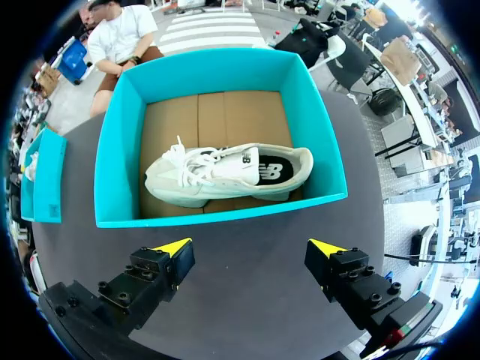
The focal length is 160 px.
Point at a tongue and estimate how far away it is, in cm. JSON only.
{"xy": [241, 165], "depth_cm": 21.2}
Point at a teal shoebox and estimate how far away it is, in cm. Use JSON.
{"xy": [167, 78], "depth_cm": 24.8}
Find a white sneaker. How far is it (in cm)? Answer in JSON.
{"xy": [187, 178], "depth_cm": 22.0}
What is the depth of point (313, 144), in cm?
26.5
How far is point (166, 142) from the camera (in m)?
0.304
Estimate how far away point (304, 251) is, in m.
0.316
